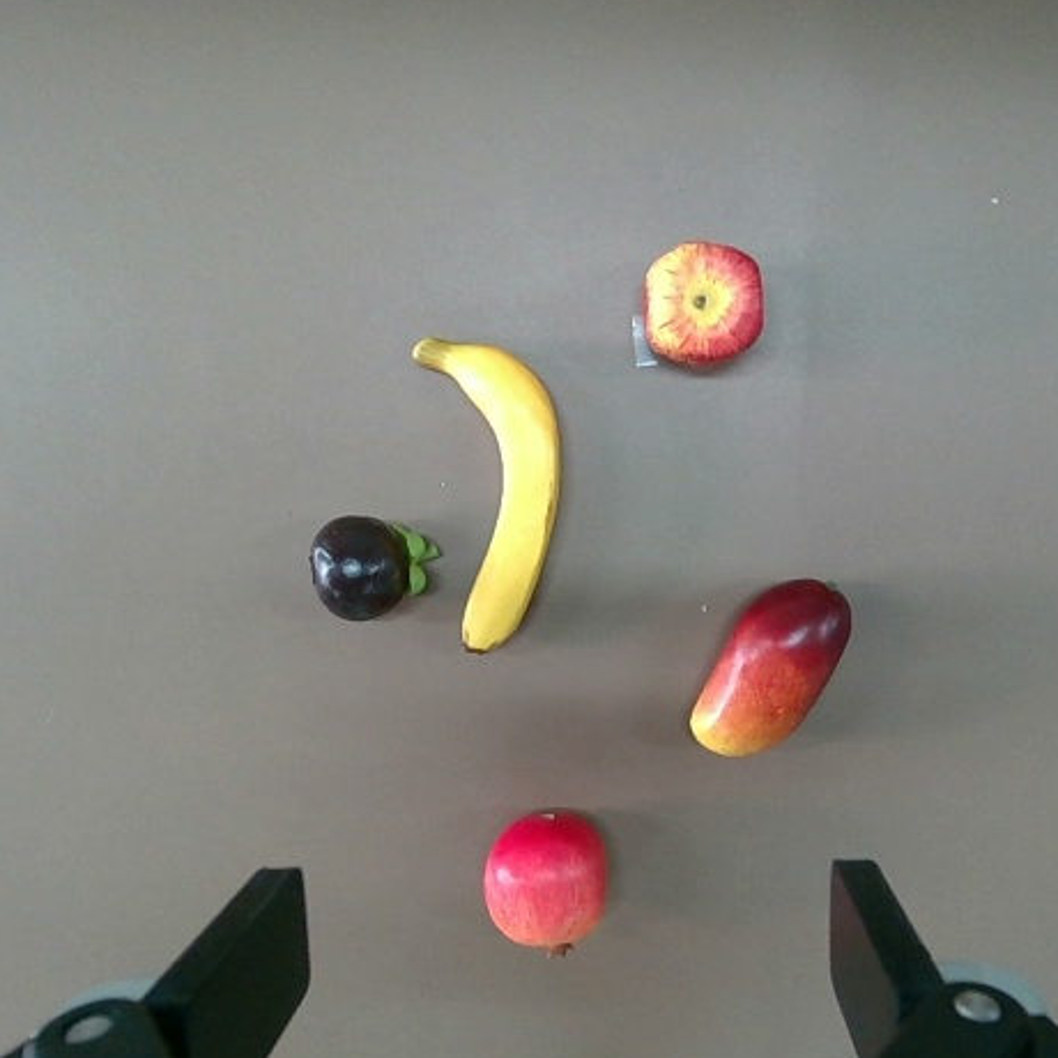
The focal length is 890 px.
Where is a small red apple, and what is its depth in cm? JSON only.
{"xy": [702, 290], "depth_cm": 47.5}
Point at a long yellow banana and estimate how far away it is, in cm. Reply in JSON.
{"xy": [497, 382], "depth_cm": 51.7}
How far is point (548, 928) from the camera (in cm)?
52.9
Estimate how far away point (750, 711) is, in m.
0.518
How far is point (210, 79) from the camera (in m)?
0.524
